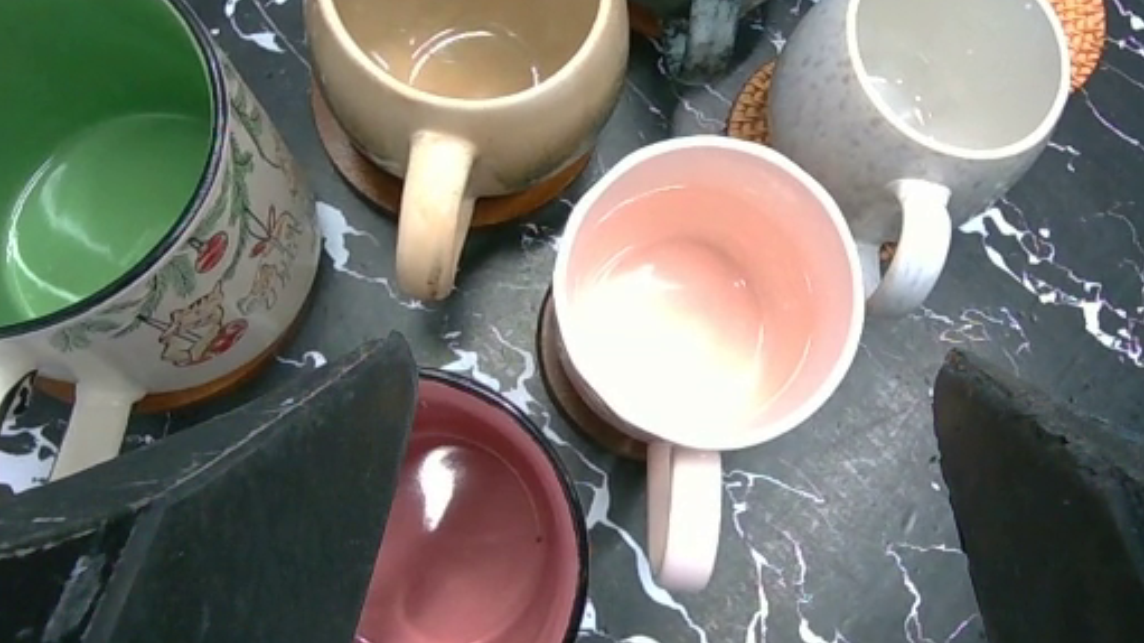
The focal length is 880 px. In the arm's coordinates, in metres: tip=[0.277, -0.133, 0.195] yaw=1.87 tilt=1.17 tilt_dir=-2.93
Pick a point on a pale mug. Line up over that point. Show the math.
Pale mug: pixel (923, 79)
Going straight down, the gripper lands at: (602, 428)
Gap right in the picture ≈ 0.122 m
Gap up in the picture ≈ 0.138 m
Picture right, in the arm's axes = (cos(yaw), sin(yaw)) = (cos(1.87), sin(1.87)) = (-0.295, 0.956)
Picture up, in the arm's axes = (-sin(yaw), cos(yaw)) = (-0.956, -0.295)
Move = gap right × picture right + gap up × picture up = 0.122 × (-0.295, 0.956) + 0.138 × (-0.956, -0.295) = (-0.168, 0.076) m
Goal = tip + move = (0.277, -0.133) + (-0.168, 0.076) = (0.109, -0.057) m
Distance to move = √((-0.168)² + 0.076²) = 0.184 m
Lined up already (within 0.02 m)? 0.184 ≥ 0.02, so no
